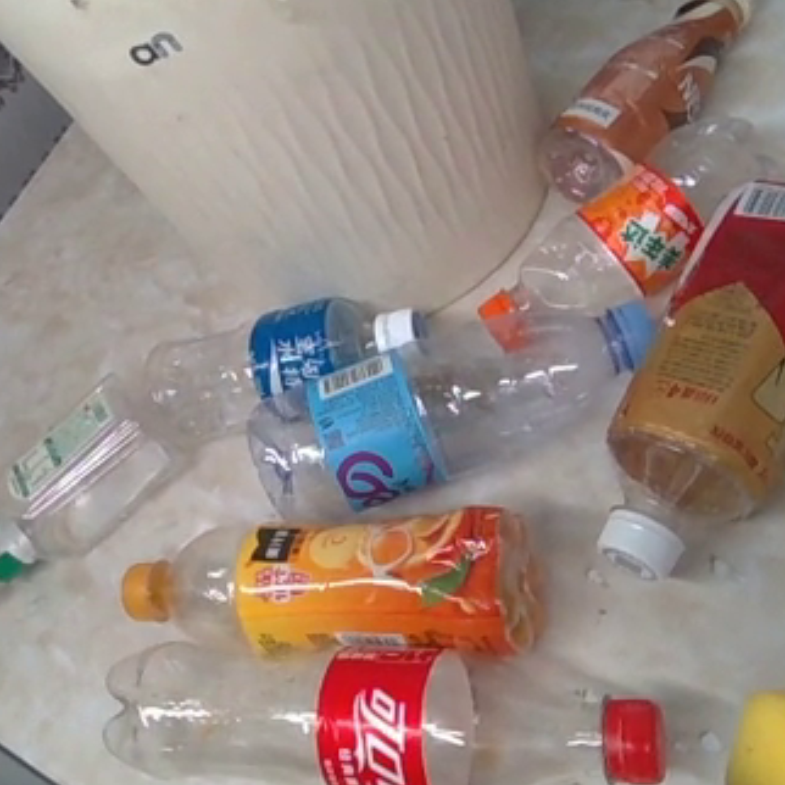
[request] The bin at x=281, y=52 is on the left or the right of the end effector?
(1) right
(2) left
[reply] 1
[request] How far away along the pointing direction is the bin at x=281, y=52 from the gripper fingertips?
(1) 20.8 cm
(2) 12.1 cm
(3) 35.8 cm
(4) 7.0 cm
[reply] 3
